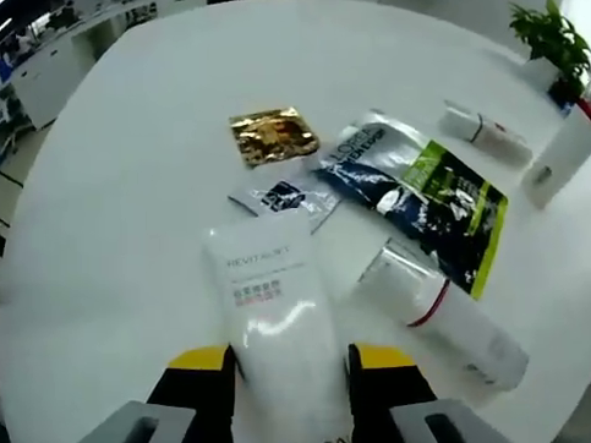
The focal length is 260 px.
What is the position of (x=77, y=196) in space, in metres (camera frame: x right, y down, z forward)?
(-0.194, -0.026, 0.170)

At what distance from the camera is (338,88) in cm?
25.6

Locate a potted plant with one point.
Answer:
[552, 39]

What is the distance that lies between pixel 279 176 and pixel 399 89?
0.209 meters

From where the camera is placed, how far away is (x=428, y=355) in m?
0.120

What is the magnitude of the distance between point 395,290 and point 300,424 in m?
0.082

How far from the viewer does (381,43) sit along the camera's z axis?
0.372 meters

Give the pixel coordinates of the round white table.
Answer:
(135,215)

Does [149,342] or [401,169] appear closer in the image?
[149,342]

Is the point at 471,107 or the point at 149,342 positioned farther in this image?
the point at 471,107

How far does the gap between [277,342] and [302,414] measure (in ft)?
0.145

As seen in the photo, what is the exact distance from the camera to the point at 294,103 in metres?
0.234

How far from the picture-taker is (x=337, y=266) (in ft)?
0.486

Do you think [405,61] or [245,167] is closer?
[245,167]

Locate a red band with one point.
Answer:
[430,302]

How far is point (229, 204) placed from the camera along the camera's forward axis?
16.8 cm

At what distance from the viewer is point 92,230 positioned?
153 mm

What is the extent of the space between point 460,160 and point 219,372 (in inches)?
9.72

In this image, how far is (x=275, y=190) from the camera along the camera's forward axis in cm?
17.4

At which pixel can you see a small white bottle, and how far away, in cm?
[483,129], 20.6 cm

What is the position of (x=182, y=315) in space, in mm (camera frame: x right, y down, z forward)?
(-63, 52, 128)
